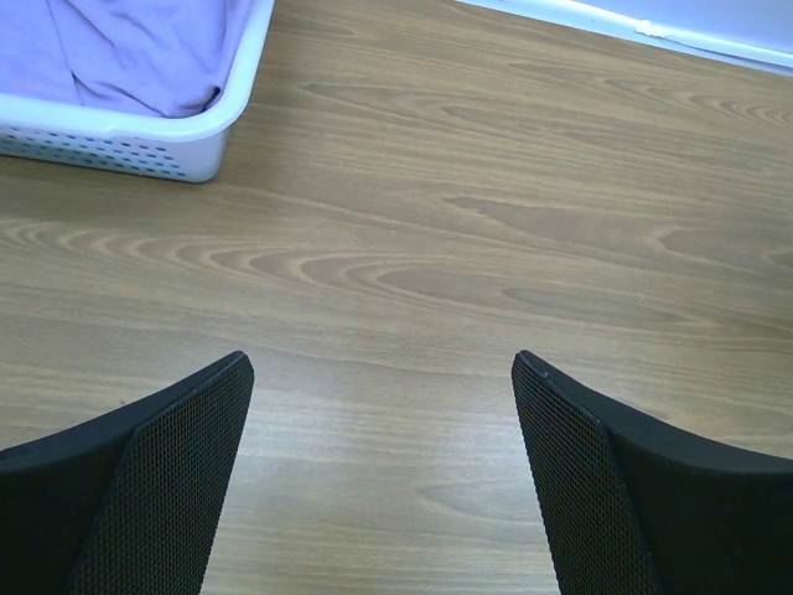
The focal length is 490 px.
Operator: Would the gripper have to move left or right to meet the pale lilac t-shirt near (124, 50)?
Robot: Left
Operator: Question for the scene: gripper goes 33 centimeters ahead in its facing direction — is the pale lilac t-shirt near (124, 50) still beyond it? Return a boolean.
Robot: False
